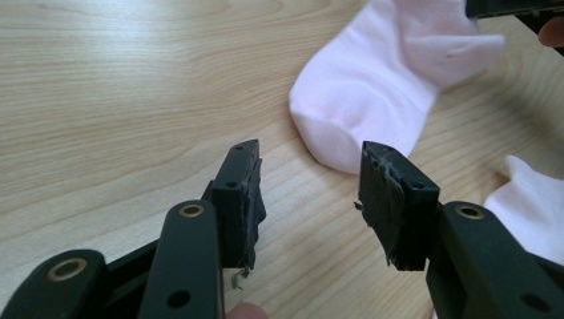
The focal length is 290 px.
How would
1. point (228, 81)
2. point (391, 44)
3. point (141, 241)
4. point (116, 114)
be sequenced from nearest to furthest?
point (141, 241) → point (116, 114) → point (228, 81) → point (391, 44)

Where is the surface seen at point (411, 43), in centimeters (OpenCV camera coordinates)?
(9.0, -8.1, 20.0)

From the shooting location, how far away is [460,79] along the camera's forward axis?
0.204 metres

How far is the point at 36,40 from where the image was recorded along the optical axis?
0.123m

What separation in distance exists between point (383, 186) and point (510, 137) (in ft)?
0.663

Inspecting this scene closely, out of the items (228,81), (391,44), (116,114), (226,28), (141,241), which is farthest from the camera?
(391,44)

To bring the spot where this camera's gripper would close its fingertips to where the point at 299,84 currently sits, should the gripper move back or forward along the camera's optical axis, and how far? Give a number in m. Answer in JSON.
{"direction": "forward", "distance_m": 0.044}

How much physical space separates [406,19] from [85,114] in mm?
202

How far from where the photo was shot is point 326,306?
10.6 centimetres

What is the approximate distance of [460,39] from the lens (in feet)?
0.614

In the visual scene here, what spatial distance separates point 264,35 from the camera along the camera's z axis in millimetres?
179

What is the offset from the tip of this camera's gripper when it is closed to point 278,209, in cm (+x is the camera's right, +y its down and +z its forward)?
(-1.1, 1.3, 0.7)

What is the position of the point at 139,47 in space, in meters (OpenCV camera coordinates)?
(-0.070, -0.055, 0.140)

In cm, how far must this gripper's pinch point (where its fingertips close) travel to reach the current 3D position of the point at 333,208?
2.5

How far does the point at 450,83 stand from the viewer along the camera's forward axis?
0.682ft

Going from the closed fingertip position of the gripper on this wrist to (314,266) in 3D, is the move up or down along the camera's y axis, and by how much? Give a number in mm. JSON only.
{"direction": "down", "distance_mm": 34}

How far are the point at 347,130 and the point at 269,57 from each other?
6.8 cm

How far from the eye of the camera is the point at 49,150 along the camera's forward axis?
10.1 cm

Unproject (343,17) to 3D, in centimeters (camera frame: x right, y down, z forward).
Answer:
(4.9, -11.2, 22.6)

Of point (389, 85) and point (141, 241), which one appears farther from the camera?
point (389, 85)

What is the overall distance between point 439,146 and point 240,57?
0.133 meters

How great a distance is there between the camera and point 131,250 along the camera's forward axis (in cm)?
9.4

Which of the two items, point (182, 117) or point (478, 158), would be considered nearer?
point (182, 117)

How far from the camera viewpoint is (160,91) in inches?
5.16

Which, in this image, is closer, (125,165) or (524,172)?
(125,165)

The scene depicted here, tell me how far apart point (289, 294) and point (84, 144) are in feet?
0.307

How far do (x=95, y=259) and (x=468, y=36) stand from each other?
0.227 metres
